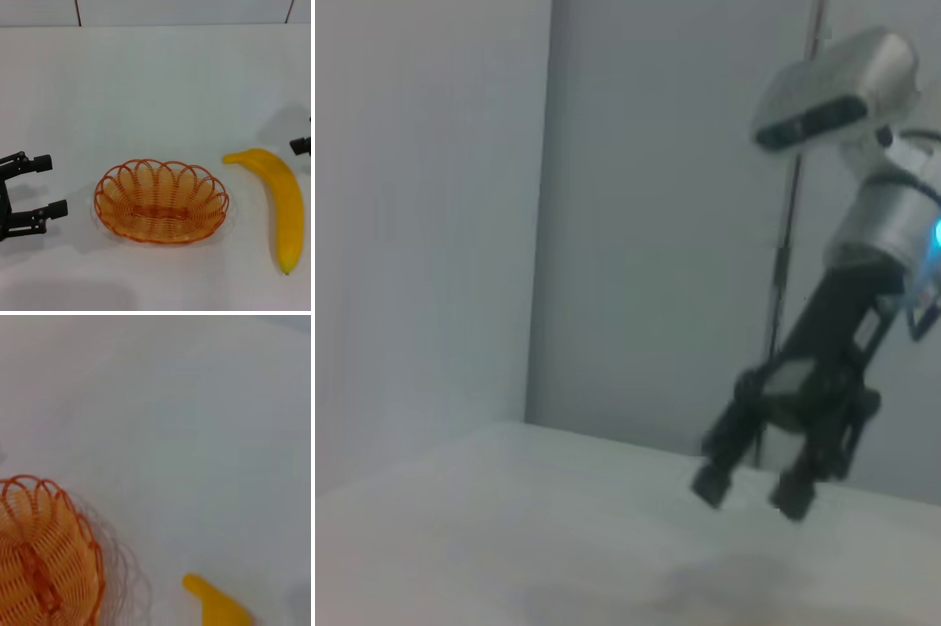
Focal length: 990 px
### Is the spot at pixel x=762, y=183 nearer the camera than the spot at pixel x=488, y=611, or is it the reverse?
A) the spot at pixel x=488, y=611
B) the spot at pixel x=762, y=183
A) the spot at pixel x=488, y=611

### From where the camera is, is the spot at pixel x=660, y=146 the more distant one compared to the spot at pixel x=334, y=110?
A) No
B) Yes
B) Yes

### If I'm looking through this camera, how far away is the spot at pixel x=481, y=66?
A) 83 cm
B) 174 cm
A) 83 cm

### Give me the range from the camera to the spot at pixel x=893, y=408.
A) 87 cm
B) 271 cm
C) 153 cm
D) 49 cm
A) 87 cm

